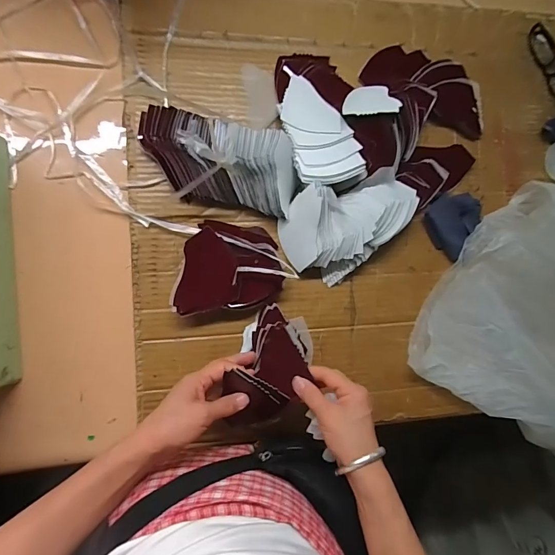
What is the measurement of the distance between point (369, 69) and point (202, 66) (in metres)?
0.233

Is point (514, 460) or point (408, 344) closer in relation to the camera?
point (408, 344)

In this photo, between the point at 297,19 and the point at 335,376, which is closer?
the point at 335,376

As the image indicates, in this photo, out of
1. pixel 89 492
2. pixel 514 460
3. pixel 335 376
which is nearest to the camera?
pixel 89 492

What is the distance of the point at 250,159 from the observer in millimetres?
460

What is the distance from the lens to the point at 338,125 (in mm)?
504

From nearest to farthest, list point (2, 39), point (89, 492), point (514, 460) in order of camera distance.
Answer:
point (89, 492)
point (2, 39)
point (514, 460)

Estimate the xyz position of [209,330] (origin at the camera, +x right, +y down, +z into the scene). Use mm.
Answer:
(-89, 70, 496)

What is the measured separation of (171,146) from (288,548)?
1.439 ft

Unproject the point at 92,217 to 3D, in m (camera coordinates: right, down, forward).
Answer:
(-0.239, -0.076, 0.499)

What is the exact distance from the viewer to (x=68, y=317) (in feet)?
1.593

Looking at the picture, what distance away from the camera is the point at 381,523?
35.0cm

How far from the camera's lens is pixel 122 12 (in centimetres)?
50.6

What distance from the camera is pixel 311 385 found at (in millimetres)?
423

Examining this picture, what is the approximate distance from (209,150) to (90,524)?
1.245 ft

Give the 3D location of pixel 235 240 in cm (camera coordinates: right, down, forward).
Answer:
(-5.3, -4.6, 48.1)

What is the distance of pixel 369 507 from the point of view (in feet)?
1.184

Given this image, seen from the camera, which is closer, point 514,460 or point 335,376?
point 335,376

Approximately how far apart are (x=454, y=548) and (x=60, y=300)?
4.370ft

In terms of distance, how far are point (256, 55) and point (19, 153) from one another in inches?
12.88

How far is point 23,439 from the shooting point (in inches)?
17.57

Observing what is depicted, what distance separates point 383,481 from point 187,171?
40.8 centimetres

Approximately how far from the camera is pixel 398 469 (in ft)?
4.134
